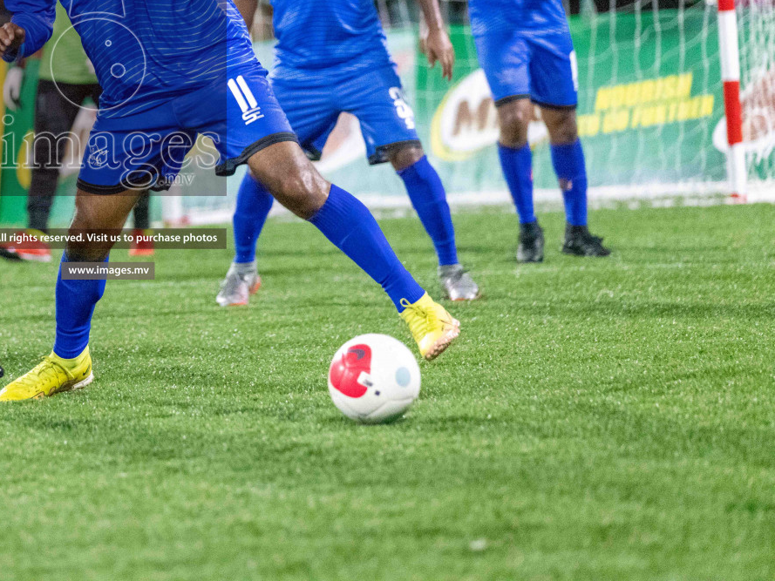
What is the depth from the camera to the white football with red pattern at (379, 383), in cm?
827.3
